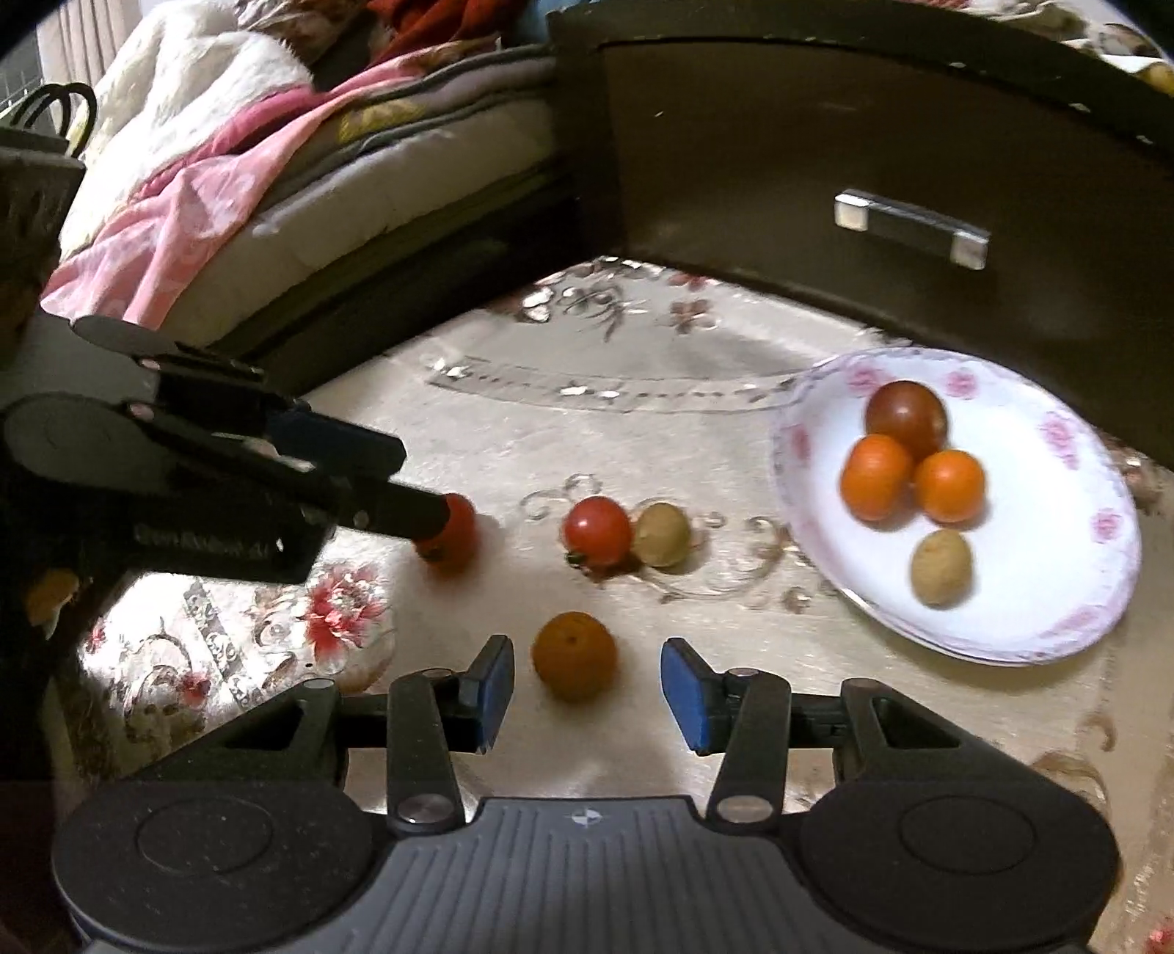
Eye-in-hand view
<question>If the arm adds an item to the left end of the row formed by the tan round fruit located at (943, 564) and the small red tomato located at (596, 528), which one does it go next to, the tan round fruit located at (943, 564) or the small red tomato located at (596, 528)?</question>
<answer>The small red tomato</answer>
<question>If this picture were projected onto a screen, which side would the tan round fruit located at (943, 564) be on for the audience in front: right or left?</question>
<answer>Right</answer>
